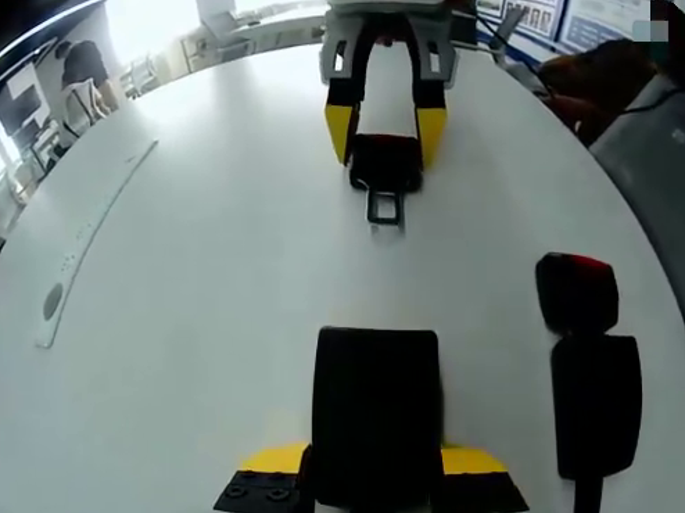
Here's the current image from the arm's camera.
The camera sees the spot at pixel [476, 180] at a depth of 8.4 inches.
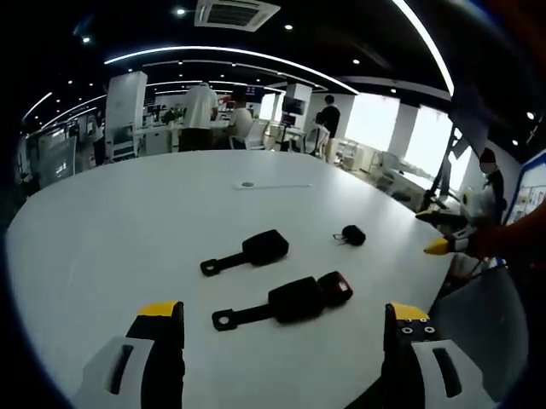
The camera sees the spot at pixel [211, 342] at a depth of 6.7 inches.
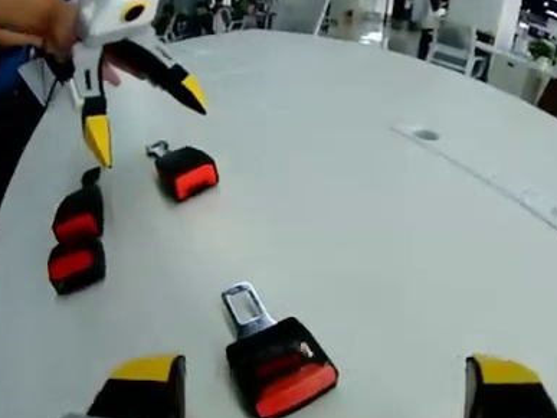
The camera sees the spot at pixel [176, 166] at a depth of 11.5 inches.
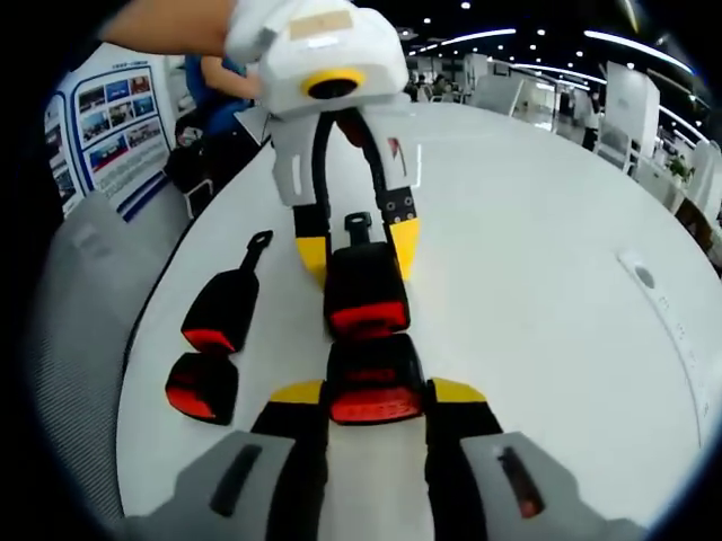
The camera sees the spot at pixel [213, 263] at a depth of 9.5 inches.
